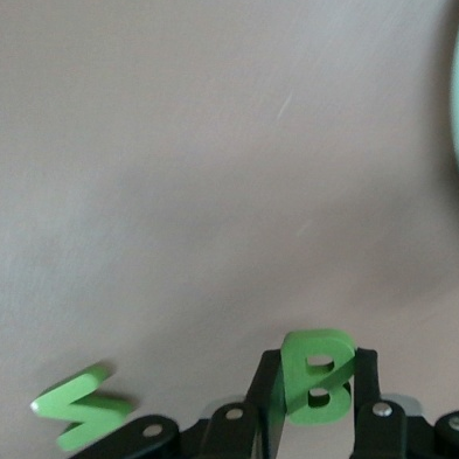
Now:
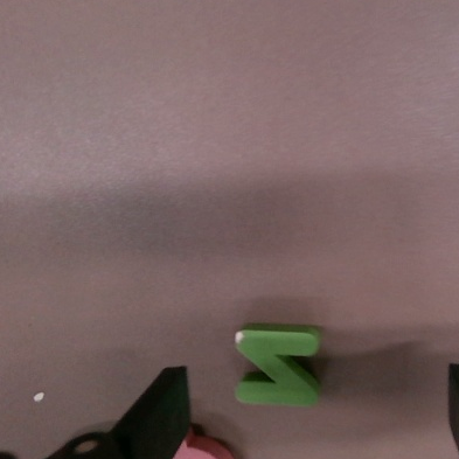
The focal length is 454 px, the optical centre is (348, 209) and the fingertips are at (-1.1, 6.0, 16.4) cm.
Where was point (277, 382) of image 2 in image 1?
[87, 421]
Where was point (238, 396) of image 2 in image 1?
[63, 448]
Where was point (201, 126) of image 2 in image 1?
out of view
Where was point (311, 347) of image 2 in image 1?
[91, 383]
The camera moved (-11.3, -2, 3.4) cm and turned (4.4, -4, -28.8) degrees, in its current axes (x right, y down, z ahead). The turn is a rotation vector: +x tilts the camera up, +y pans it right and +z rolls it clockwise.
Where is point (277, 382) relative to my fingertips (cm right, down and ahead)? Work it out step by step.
In image 1: (87, 421)
Lens distortion: small
With the camera's turn undone = (87, 421) rotated by (-4.4, 4, 28.8) degrees = (44, 309)
Parallax in x = 44 - 277 = -233 px
Pixels from centre = 44 - 348 = -304 px
Depth = (focal length * move right - pixels from centre * move ahead) / parallax = (454 * (-11.3) - (-304) * 3.4) / (-233) = (-5130.2 - (-1033.6)) / (-233) = -4096.6 / (-233) = 17.6 cm
Right of the camera = (x - centre x) * depth / focal length = (277 - 348) * 17.6 / 454 = -2.8 cm
Down from the camera = (y - centre y) * depth / focal length = (382 - 209) * 17.6 / 454 = 6.7 cm
Offset = (right, down, depth) - fingertips = (-2.8, 6.7, 17.6) - (-1.1, 6.0, 16.4) = (-1.7, 0.7, 1.2) cm
Is that point where the fingertips would close? maybe
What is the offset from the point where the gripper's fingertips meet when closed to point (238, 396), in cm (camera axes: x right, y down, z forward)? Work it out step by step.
In image 1: (63, 448)
Lens distortion: small
With the camera's turn undone = (63, 448) rotated by (-4.4, 4, 28.8) degrees = (11, 321)
Parallax in x = 11 - 238 = -227 px
Pixels from centre = 11 - 348 = -337 px
Depth = (focal length * move right - pixels from centre * move ahead) / parallax = (454 * (-11.3) - (-337) * 3.4) / (-227) = (-5130.2 - (-1145.8)) / (-227) = -3984.4 / (-227) = 17.6 cm
Right of the camera = (x - centre x) * depth / focal length = (238 - 348) * 17.6 / 454 = -4.3 cm
Down from the camera = (y - centre y) * depth / focal length = (396 - 209) * 17.6 / 454 = 7.2 cm
Offset = (right, down, depth) - fingertips = (-4.3, 7.2, 17.6) - (-1.1, 6.0, 16.4) = (-3.2, 1.2, 1.2) cm
Is that point where the fingertips would close? maybe
